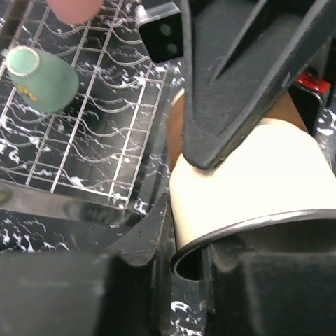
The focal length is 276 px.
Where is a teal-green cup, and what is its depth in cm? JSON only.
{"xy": [44, 78], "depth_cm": 35.6}
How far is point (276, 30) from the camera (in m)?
0.104
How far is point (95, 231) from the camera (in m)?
0.397
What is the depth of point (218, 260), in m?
0.068
